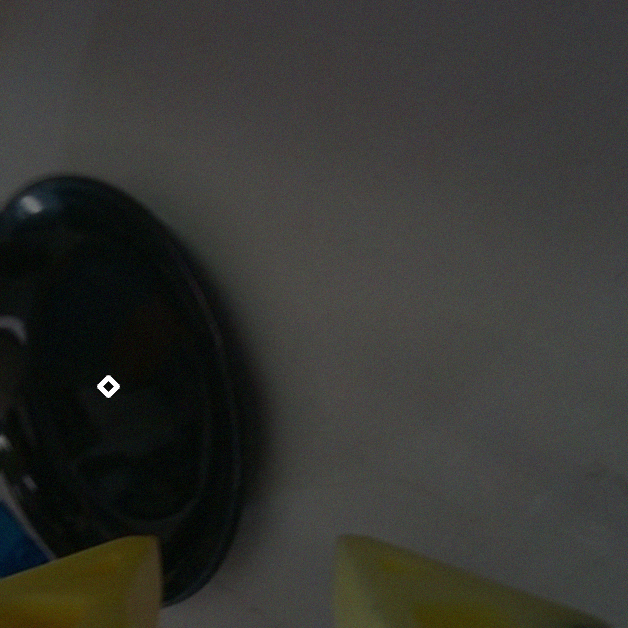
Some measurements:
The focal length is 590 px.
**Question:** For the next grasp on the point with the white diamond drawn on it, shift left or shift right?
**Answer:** left

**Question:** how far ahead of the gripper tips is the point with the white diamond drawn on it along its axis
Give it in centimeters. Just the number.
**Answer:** 10.6

